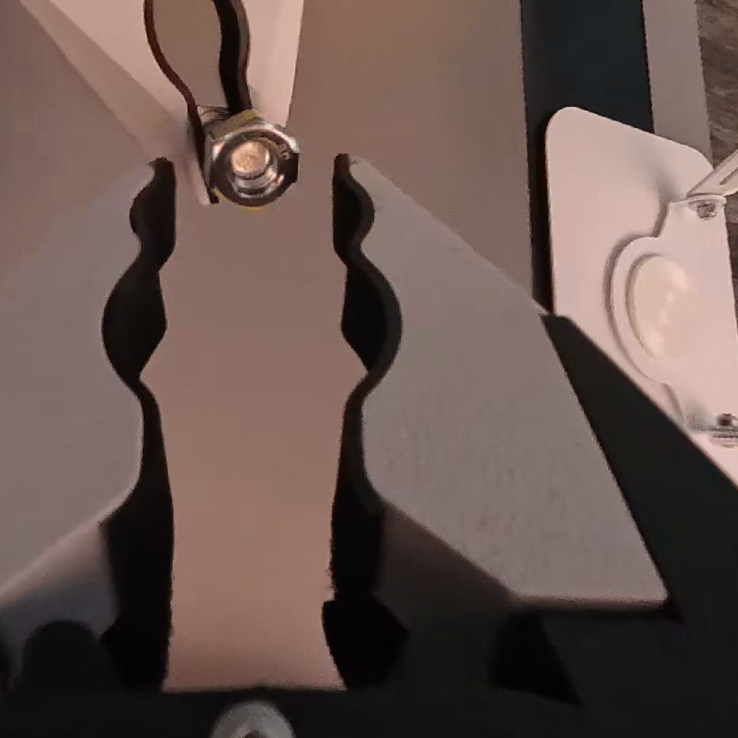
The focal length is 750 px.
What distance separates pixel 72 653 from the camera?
61mm

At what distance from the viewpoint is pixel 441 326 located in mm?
95

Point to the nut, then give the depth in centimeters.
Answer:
(250, 174), 13.3 centimeters

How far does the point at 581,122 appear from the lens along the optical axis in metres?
0.441

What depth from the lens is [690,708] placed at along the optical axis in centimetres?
6.6

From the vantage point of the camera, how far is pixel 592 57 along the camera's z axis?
460mm

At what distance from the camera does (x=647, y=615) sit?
0.071m

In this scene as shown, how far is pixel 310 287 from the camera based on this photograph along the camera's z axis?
1.075ft

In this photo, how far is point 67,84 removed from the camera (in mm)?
262
